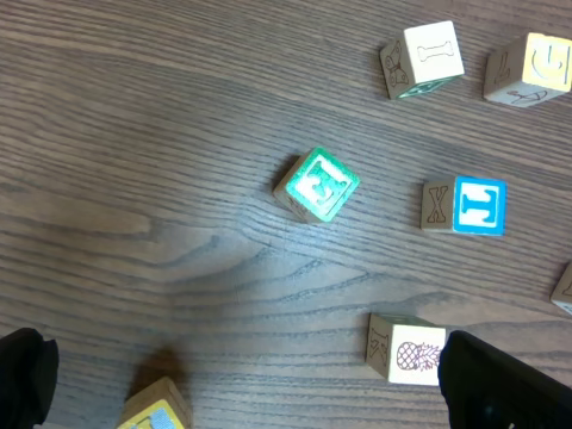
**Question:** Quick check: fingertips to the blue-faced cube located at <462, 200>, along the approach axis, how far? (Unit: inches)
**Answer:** Approx. 4.8 in.

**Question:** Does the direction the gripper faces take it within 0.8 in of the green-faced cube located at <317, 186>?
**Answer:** no

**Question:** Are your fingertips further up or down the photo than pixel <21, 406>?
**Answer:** In the photo, the fingertips appear further up.

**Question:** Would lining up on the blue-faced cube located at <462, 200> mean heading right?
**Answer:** yes

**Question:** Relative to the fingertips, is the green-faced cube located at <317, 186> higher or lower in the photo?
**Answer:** In the photo, the green-faced cube located at <317, 186> appears higher than the fingertips.

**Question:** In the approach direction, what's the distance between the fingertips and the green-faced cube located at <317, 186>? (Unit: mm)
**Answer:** 117 mm in the pointing direction.

